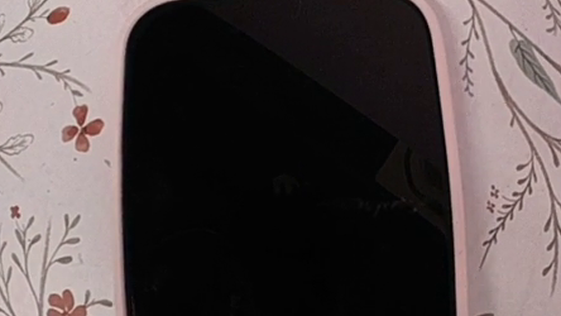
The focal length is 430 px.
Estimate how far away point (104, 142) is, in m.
0.104
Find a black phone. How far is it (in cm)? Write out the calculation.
Position in the image: (289, 255)
Endpoints: (126, 257), (453, 252)
Size in the image = √((453 - 126)² + (257 - 252)²) = 327 px
Actual size ≈ 7.1 cm
Depth = focal length × actual size / size in the image = 430 × 7.1 / 327 = 9.3 cm
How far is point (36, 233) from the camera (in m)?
0.104
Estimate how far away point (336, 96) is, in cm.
9.2
